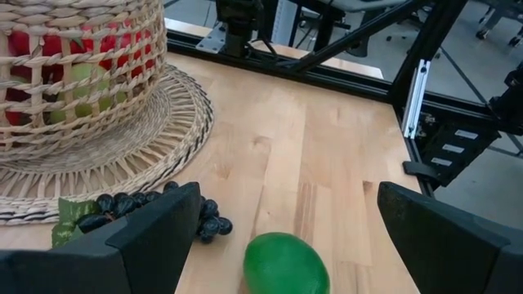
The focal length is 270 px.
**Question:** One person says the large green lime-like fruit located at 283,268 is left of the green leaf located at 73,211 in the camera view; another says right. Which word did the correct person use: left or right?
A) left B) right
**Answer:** B

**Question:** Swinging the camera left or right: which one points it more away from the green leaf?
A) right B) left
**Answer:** A

